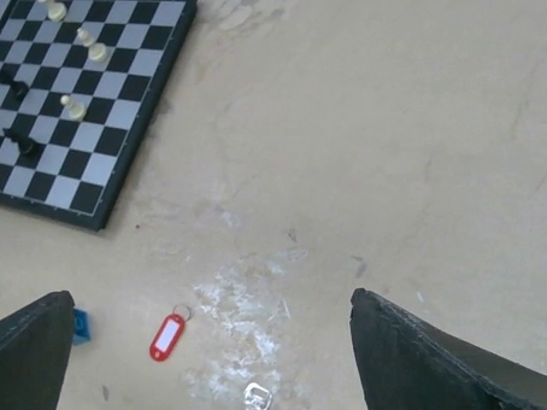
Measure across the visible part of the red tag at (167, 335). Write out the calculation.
Physical size ≈ 5.0 cm
Edge pixels: (154, 360), (179, 314)
Apparent size = √((179 − 154)² + (360 − 314)²) = 52 px
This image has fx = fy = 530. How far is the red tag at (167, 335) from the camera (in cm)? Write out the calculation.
Depth = focal length × physical size / apparent size = 530 × 5.0 / 52 = 51.0 cm
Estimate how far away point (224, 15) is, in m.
0.631
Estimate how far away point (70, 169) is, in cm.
60.5
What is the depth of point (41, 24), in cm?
72.0
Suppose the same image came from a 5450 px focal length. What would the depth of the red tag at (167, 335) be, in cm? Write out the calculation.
Depth = focal length × physical size / apparent size = 5450 × 5.0 / 52 = 524.0 cm
